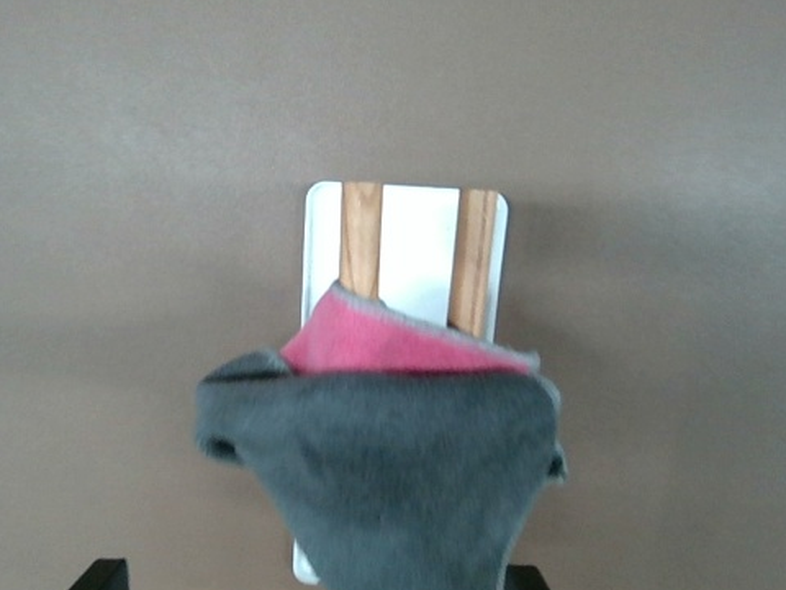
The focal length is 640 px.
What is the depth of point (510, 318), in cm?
35.6
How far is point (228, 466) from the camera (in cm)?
38.8
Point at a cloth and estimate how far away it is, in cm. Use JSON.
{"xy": [406, 471], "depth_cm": 22.8}
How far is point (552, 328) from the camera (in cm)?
35.6
